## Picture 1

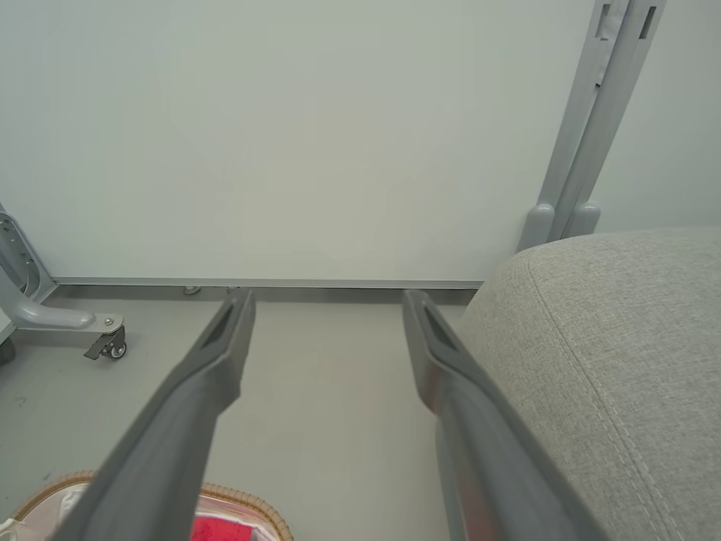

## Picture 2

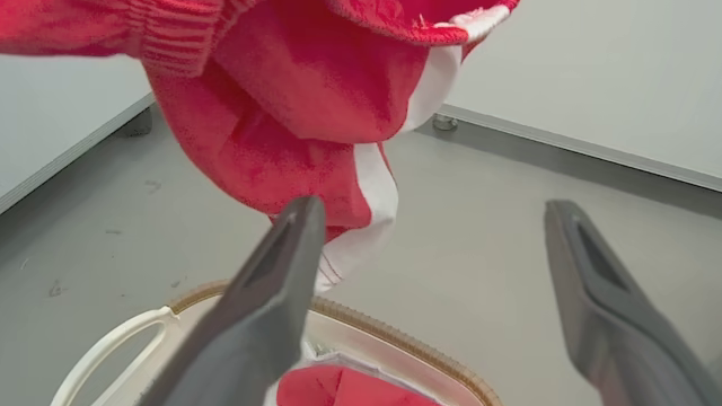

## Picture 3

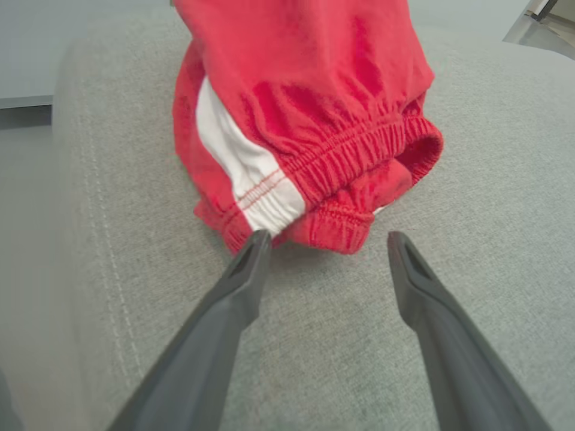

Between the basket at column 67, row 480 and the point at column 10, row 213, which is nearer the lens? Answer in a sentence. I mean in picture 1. Looking at the point at column 10, row 213 and the basket at column 67, row 480, what sits nearer the lens is the basket at column 67, row 480.
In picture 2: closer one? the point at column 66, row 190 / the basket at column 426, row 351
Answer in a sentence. Of the point at column 66, row 190 and the basket at column 426, row 351, the camera is closer to the basket at column 426, row 351.
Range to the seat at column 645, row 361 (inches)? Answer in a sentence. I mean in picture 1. The camera sees the seat at column 645, row 361 at a depth of 9.4 inches.
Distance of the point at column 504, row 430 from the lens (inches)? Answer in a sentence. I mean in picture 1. In camera coordinates, the point at column 504, row 430 has a depth of 2.7 inches.
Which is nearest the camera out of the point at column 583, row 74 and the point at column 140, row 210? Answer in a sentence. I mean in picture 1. Depth-wise, of the point at column 583, row 74 and the point at column 140, row 210, the nearer is the point at column 583, row 74.
